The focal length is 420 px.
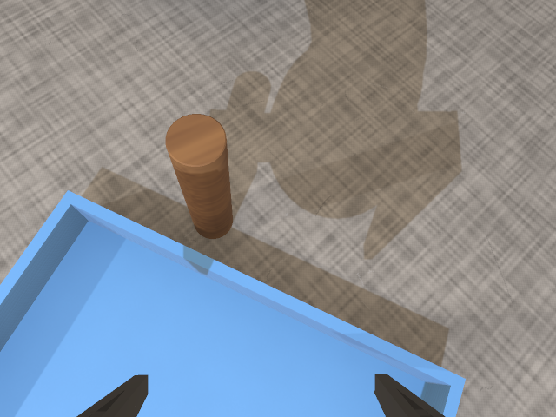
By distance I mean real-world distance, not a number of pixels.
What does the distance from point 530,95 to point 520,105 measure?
11mm

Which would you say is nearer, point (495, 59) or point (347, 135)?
point (347, 135)

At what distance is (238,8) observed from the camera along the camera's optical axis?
280 millimetres

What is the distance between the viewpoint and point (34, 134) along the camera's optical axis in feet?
0.776

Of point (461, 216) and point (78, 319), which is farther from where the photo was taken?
point (461, 216)

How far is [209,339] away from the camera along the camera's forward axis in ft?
0.664

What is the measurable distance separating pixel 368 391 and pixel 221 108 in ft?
0.569

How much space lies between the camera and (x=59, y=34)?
26.2 cm

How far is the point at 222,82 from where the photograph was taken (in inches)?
10.16

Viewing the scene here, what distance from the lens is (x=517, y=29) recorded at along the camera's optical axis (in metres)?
0.291

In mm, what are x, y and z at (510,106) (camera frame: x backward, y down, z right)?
(-268, -65, 148)

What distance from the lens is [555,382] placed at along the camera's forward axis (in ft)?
0.689

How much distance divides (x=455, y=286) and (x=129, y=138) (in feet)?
0.646

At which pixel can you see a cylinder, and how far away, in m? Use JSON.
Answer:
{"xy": [202, 172], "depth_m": 0.147}

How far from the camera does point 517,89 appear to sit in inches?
10.75

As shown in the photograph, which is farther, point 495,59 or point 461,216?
point 495,59

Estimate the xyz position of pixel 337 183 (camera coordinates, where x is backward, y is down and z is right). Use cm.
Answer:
(-24.0, -1.4, 3.4)

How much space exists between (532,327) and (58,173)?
0.265 meters
